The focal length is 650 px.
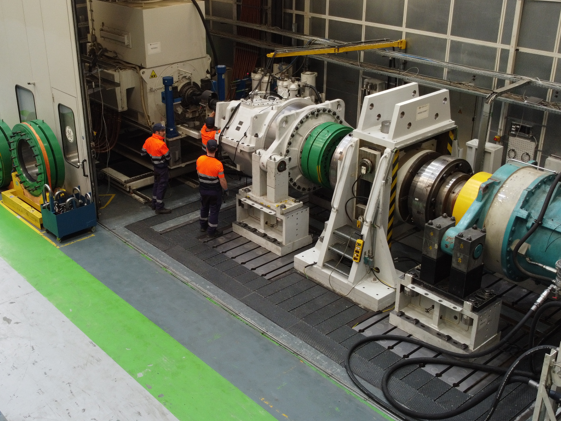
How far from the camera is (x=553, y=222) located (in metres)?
6.07

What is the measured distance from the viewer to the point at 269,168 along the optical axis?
27.7 ft

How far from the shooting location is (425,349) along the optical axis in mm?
6947

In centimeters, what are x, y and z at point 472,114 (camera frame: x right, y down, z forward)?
(270, -135, 948)

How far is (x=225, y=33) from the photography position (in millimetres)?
12494

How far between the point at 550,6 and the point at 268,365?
18.4 feet

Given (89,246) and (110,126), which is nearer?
(89,246)

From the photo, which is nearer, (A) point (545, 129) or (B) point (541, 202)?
(B) point (541, 202)

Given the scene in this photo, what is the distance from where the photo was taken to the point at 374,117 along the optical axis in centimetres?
742

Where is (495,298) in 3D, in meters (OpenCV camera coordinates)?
(2.11, 0.87, 6.71)

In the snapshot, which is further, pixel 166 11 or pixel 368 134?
pixel 166 11

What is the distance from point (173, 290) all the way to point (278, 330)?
150 cm

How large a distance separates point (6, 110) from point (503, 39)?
797 cm

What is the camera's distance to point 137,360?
6630 mm

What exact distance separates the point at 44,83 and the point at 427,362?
6701 mm

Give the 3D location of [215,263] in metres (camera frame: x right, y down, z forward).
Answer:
(-0.85, 0.69, 8.45)

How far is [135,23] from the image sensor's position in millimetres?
9920

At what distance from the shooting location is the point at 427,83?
9.25 m

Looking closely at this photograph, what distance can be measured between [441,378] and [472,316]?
676 mm

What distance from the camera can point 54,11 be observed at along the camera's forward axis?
28.6ft

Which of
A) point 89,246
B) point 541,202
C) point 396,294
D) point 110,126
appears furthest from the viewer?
point 110,126

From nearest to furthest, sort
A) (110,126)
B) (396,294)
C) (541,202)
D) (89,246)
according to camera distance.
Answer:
(541,202) → (396,294) → (89,246) → (110,126)

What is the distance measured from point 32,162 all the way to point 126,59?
2281 millimetres
